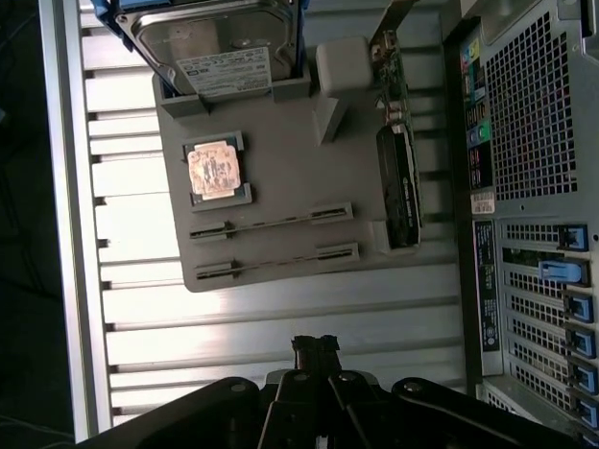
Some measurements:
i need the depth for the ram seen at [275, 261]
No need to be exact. 34 cm.
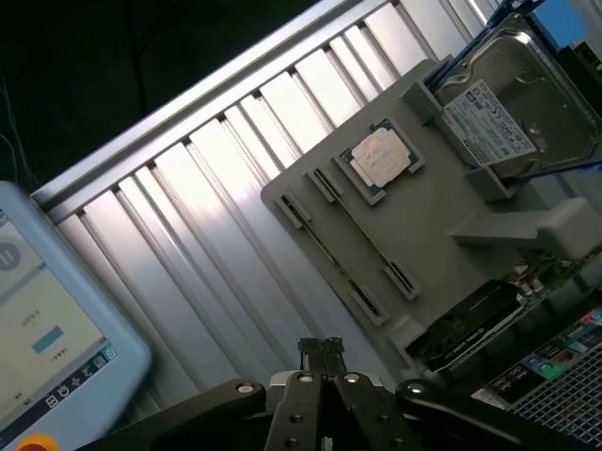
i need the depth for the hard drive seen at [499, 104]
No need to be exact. 25 cm.
